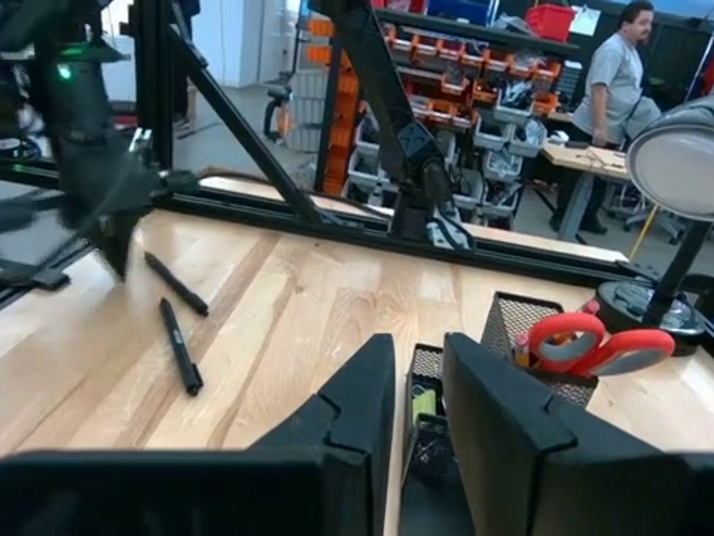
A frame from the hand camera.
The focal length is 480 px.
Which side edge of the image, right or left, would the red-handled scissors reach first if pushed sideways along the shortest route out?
right

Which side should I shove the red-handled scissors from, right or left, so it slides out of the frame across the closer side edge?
left

